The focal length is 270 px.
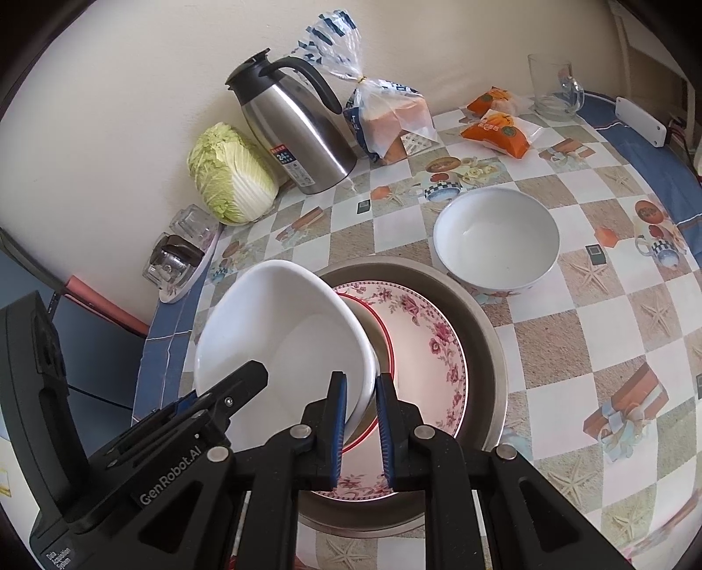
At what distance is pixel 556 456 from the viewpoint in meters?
0.148

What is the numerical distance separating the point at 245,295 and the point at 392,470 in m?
0.128

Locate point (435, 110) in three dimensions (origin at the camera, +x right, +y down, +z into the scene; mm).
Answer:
(159, -399, 415)

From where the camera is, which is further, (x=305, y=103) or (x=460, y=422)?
(x=305, y=103)

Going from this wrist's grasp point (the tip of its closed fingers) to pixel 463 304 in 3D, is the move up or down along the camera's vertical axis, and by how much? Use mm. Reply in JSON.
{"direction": "up", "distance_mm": 40}

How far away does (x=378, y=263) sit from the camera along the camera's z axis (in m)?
0.236

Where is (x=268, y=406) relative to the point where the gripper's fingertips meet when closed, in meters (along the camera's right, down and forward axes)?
(-0.059, 0.028, 0.036)

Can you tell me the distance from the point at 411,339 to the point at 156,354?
0.607 metres

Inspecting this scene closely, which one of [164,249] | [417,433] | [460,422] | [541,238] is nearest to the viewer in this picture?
[417,433]

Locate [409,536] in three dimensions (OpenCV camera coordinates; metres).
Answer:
(0.047, 0.197, 0.169)

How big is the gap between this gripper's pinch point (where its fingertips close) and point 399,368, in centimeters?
9.5

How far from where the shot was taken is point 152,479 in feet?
0.183

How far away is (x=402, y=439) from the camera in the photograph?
7.4 centimetres

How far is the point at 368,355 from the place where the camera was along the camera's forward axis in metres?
0.115

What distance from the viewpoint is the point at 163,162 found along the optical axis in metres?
0.481

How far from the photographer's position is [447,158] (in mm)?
345

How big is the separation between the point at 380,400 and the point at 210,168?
0.467 meters

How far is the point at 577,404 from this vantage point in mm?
157

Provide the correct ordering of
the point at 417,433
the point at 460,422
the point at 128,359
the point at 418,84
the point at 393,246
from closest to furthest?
the point at 417,433, the point at 460,422, the point at 393,246, the point at 418,84, the point at 128,359

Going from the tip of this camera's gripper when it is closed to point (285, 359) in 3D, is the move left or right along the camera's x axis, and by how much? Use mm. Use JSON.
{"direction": "left", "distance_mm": 48}

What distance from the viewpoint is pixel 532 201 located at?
196 millimetres

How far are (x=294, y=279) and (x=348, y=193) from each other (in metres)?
0.317

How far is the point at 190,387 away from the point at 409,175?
50.0 centimetres

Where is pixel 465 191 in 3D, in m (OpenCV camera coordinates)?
(0.141, -0.151, 0.304)

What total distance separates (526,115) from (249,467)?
573 millimetres

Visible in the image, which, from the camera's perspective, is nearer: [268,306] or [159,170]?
[268,306]

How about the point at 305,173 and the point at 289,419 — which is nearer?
the point at 289,419
